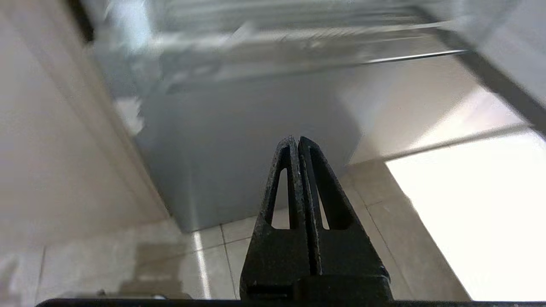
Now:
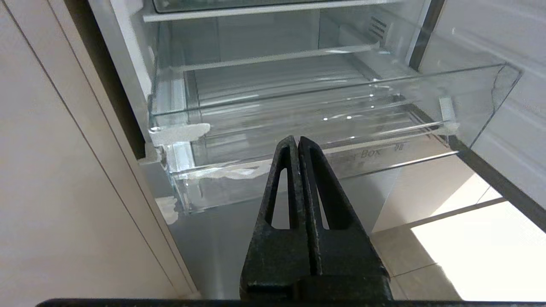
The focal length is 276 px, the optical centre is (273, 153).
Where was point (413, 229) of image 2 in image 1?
[388, 164]
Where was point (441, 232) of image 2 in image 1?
[414, 168]
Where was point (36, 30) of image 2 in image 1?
out of view
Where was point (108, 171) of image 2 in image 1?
[53, 66]
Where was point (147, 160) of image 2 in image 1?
[98, 44]
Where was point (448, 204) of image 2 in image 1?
[425, 139]
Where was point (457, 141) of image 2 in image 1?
[461, 42]
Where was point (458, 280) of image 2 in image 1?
[423, 210]
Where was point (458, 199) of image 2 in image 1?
[435, 135]
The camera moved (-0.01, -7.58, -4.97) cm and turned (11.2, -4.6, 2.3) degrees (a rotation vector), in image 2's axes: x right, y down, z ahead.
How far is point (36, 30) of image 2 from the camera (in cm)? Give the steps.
Match in image 1: out of view, so can't triangulate
Depth by eye ≈ 37.4 cm
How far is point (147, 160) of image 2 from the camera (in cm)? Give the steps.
Match in image 1: (98, 44)
Lens distortion: small
Without the rotation = (98, 44) rotated by (-11.2, 4.6, -2.3) degrees = (133, 112)
Shift in y = 112 - 160 = -48 px
Pixels from centre = 112 - 153 = -41 px
Depth = (focal length × move down - pixels from centre × move ahead) / shift = (276 × (-7.58) - (-41) × (-4.97)) / (-48) = (-2092.08 - 203.77) / (-48) = -2295.85 / (-48) = 47.8 cm
